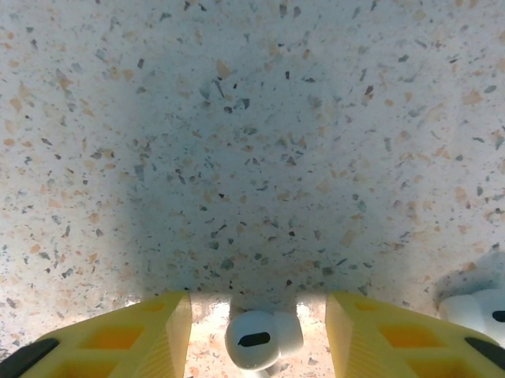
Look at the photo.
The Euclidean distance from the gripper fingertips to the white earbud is 13 millimeters.
